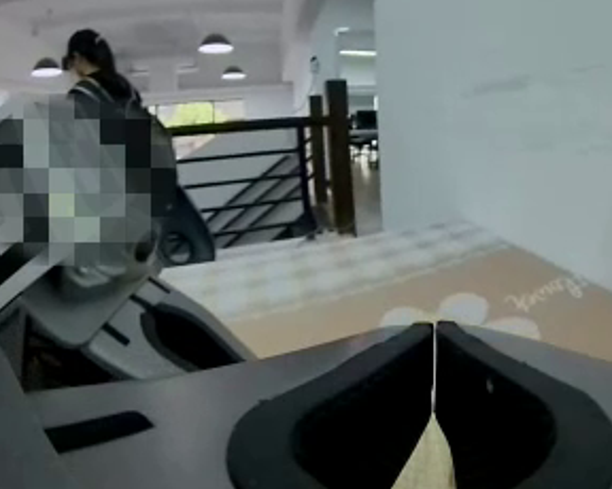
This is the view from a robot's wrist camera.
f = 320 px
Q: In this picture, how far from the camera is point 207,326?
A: It's about 19.9 cm away.
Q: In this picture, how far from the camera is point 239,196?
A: It's about 340.7 cm away.
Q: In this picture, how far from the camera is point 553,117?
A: It's about 32.5 cm away.
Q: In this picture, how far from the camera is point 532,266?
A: It's about 39.6 cm away.
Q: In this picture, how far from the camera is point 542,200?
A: It's about 38.4 cm away.
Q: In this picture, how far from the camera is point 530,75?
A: It's about 34.7 cm away.
